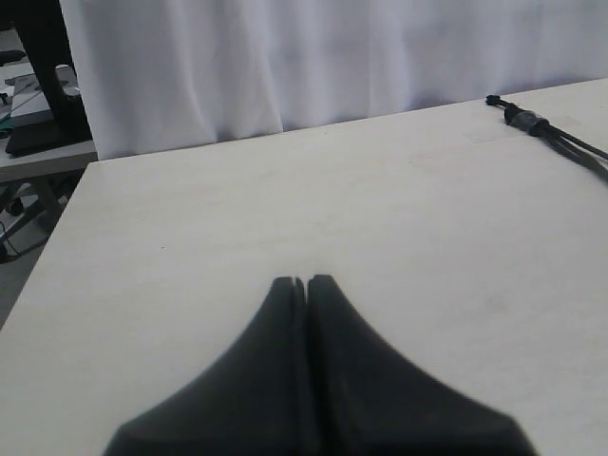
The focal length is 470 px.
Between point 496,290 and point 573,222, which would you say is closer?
point 496,290

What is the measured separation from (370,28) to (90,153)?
1.400 feet

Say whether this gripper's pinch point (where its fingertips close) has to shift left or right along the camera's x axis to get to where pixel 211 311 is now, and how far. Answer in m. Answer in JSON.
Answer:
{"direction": "left", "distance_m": 0.076}

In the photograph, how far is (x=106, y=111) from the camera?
60.5cm

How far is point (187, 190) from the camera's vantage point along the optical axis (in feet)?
1.811

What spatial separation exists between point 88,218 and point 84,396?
24.4 centimetres

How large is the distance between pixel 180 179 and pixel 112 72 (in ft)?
0.510

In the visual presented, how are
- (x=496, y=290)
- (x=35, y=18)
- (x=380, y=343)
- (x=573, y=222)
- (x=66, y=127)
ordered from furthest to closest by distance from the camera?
(x=66, y=127)
(x=35, y=18)
(x=573, y=222)
(x=496, y=290)
(x=380, y=343)

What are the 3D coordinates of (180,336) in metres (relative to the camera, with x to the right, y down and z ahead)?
(-0.095, 0.101, 0.365)

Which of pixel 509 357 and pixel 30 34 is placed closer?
pixel 509 357

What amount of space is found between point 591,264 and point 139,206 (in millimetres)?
447

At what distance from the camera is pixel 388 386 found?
0.219 feet

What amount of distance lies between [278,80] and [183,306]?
0.350 m

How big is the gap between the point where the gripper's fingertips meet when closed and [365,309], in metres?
0.256

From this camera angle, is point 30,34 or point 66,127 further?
point 66,127

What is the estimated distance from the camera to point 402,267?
1.318 ft

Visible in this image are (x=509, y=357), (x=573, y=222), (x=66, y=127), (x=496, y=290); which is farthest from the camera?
(x=66, y=127)

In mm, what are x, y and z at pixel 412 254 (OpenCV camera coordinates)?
(98, 42, 415)

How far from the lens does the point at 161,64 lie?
58.1 centimetres

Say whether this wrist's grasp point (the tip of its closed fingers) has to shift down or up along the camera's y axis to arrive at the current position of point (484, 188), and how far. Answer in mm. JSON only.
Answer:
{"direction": "up", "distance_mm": 51}

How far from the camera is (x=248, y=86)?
61.3 centimetres

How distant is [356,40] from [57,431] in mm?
525

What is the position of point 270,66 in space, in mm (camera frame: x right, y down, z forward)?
(-42, -183, 611)

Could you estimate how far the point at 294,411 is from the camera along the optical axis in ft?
0.199

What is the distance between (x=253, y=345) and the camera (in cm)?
8.2

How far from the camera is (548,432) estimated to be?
27.2 centimetres

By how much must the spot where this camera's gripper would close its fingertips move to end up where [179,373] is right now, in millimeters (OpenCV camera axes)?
(-90, 87, 216)
